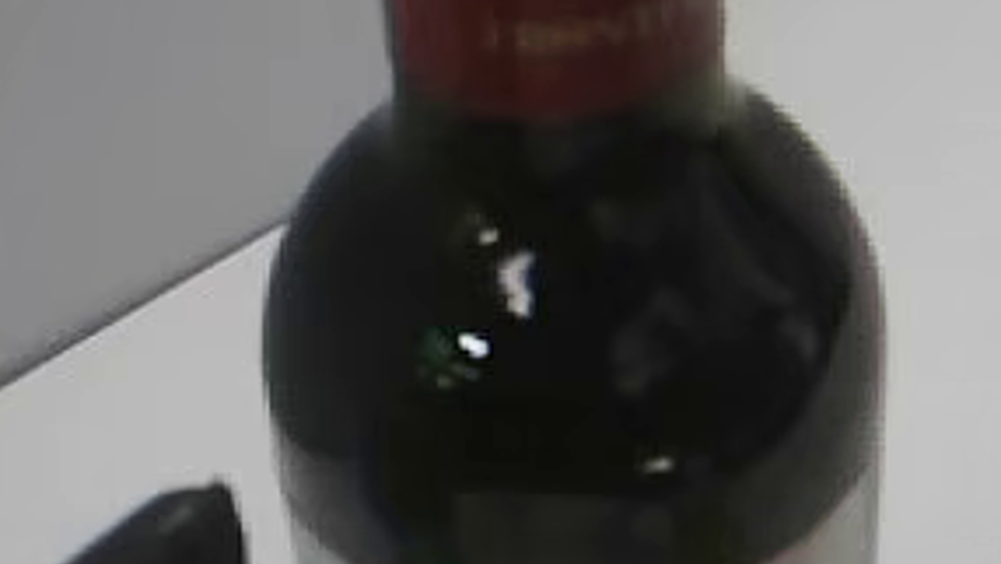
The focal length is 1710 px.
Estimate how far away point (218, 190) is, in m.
0.405
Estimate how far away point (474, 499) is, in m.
0.130
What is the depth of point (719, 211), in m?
0.136
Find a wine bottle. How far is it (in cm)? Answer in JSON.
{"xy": [572, 299], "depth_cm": 13.0}
